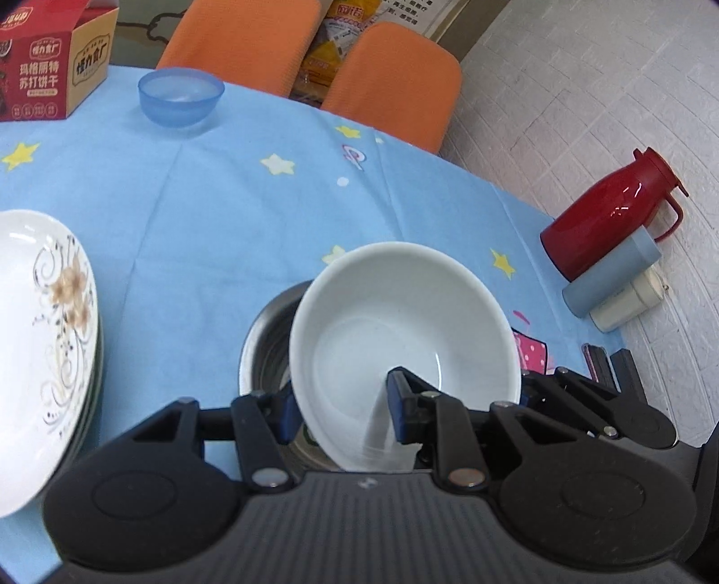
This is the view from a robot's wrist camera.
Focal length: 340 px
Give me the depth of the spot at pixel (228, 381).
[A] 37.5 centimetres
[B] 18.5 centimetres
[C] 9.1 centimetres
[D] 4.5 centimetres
B

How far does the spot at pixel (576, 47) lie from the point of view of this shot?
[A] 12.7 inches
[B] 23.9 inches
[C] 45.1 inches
B

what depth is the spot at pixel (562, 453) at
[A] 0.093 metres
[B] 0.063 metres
B

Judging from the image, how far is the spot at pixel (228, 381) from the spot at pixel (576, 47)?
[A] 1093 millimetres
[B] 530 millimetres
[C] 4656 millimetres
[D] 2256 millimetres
A

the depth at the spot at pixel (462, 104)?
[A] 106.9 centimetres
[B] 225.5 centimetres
A

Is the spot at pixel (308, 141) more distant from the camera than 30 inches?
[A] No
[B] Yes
A

